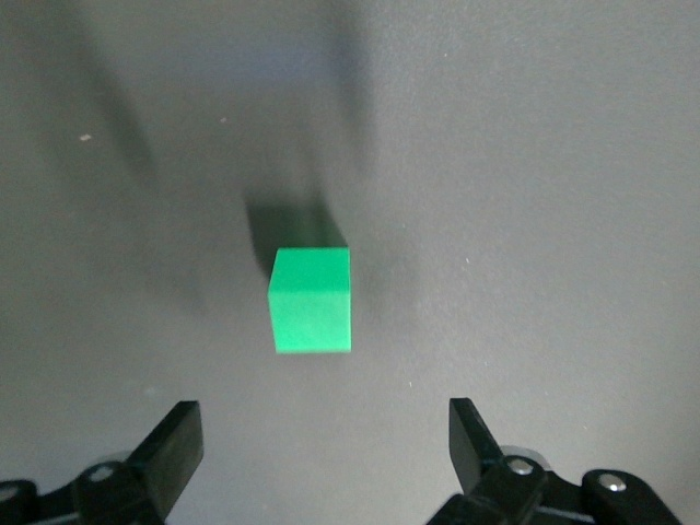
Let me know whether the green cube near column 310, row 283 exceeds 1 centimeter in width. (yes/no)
Yes.

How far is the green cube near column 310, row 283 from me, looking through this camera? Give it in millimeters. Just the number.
182

